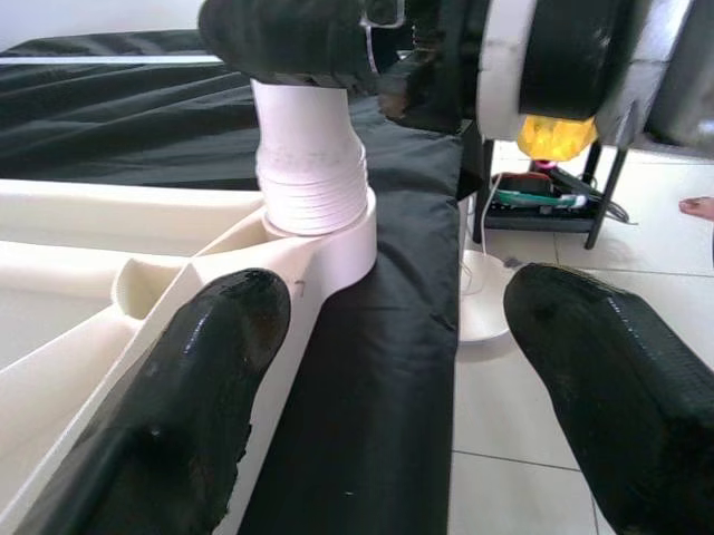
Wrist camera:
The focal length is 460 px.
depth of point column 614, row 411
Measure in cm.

6.6

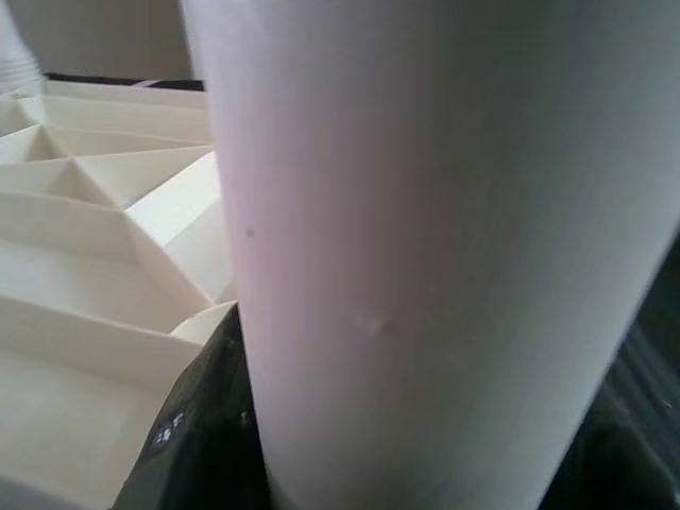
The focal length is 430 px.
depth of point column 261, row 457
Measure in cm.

6.1

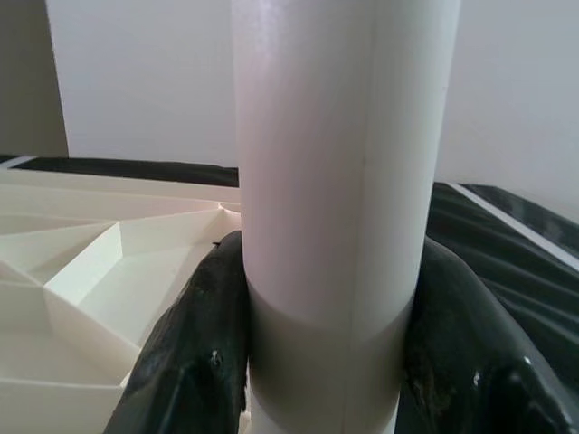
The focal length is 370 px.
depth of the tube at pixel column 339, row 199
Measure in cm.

5.7

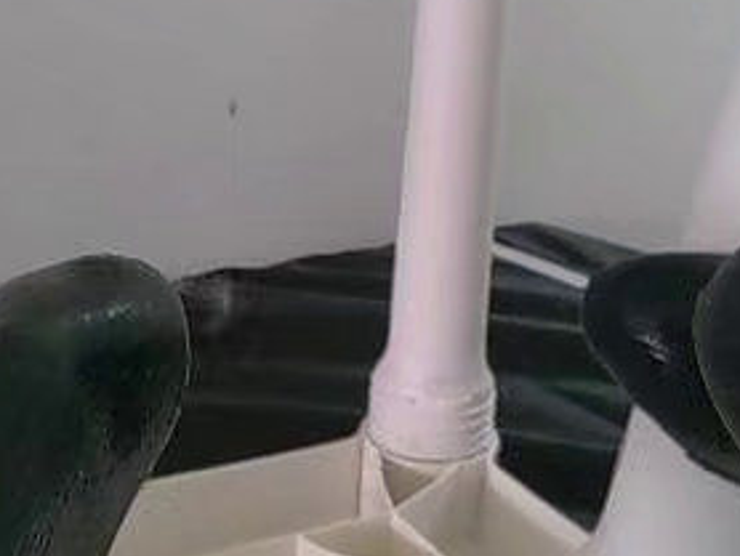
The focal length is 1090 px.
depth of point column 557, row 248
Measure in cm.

81.2

